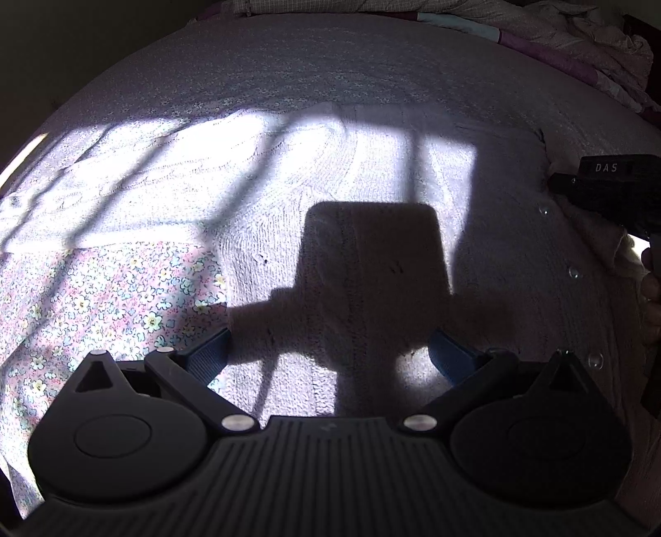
Q1. Give me the depth of the small pale pink knit cardigan seen at x=351, y=198. (in meters) Return JSON.
A1. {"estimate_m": 0.209}

Q2. What depth would a depth sensor at the camera report for point x=251, y=20 in meters? Return JSON.
A2. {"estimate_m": 0.602}

Q3. Is distance camera to the floral bedsheet seen at x=103, y=298 smaller than 0.07 metres? Return JSON.
A3. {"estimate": false}

Q4. Taking 0.81 metres as the threshold, is point x=312, y=69 beyond it from the camera? Return JSON.
A4. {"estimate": false}

Q5. What is the true 3D distance from the floral bedsheet seen at x=103, y=298 to the small pale pink knit cardigan seen at x=351, y=198 in meters? Return JSON.
A5. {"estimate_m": 0.181}

